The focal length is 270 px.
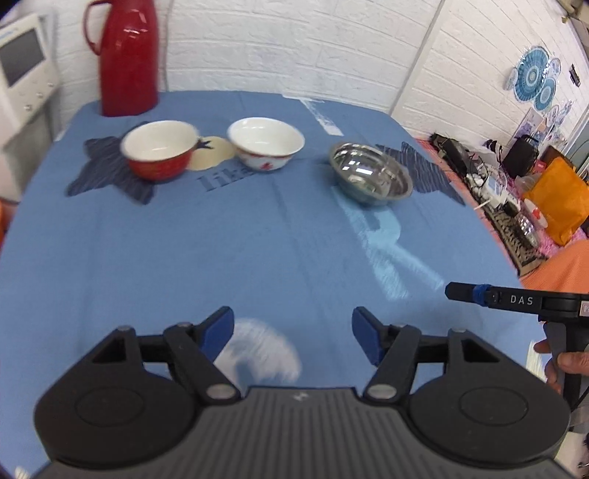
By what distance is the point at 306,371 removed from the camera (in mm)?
246

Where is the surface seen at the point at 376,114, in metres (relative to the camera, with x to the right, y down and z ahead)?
(0.219, -0.391, 0.736)

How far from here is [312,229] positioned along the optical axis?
0.363 metres

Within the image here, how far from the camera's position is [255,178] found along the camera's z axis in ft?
1.301

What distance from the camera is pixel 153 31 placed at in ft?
1.158

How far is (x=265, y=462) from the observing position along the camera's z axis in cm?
3.8

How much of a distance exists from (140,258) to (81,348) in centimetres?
12.3

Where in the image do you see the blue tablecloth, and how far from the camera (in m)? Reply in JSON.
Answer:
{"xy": [184, 258], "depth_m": 0.284}

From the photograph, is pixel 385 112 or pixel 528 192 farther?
pixel 528 192

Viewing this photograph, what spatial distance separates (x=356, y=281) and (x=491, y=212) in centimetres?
72.4

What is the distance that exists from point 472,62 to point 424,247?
804 millimetres

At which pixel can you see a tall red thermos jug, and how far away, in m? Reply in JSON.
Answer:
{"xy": [127, 55], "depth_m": 0.345}

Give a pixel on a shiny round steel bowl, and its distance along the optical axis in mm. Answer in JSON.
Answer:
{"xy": [370, 173], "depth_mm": 457}

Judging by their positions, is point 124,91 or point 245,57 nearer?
point 124,91

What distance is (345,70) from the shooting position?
2.102 ft

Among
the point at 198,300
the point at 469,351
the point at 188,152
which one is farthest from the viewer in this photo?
the point at 188,152

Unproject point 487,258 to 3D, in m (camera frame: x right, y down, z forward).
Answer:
(0.360, 0.026, 0.449)

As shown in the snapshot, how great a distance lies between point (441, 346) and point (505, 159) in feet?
5.242

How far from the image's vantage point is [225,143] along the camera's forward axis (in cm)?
43.8

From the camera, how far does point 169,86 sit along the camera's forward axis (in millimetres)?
526
